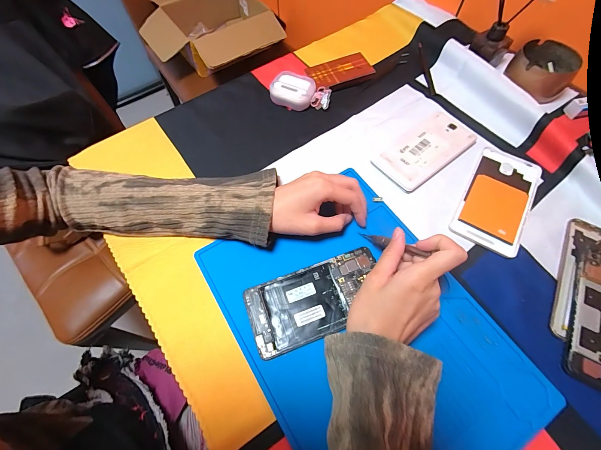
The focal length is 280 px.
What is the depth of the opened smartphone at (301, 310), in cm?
29.9
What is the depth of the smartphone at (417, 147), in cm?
39.2
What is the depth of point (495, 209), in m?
0.36
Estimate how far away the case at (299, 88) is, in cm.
43.6
